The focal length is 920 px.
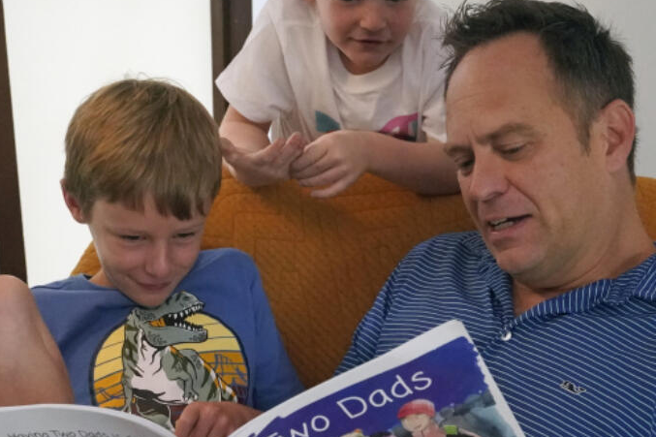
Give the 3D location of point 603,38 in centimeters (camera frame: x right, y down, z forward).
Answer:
(36, -24, 121)

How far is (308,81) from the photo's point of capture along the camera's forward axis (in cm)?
172

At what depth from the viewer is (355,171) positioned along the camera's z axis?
4.67 ft

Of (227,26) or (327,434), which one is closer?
(327,434)

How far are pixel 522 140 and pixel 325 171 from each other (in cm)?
37

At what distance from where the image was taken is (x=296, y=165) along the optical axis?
1.42 metres

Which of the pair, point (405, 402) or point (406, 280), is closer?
point (405, 402)

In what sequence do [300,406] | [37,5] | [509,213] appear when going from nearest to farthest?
1. [300,406]
2. [509,213]
3. [37,5]

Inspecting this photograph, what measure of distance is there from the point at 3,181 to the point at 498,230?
1.28 meters

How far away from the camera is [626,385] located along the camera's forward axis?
1.06 m

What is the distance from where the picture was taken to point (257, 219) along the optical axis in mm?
1527

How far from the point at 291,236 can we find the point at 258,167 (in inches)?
5.8

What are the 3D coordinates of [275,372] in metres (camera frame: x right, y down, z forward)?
(-0.08, 0.23, 1.37)

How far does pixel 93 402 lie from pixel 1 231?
3.09 ft

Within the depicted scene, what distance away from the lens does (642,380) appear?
1.05 metres

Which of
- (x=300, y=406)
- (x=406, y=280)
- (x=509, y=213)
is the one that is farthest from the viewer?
(x=406, y=280)

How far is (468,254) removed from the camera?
1.39 metres

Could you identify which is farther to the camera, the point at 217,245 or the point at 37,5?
the point at 37,5

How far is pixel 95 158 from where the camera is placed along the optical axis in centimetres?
123

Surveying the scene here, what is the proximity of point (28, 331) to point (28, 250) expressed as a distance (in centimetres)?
139

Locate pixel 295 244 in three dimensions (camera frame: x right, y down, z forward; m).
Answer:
(-0.05, 0.04, 1.52)

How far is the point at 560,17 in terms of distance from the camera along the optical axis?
3.92 ft

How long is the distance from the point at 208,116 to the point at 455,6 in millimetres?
1101
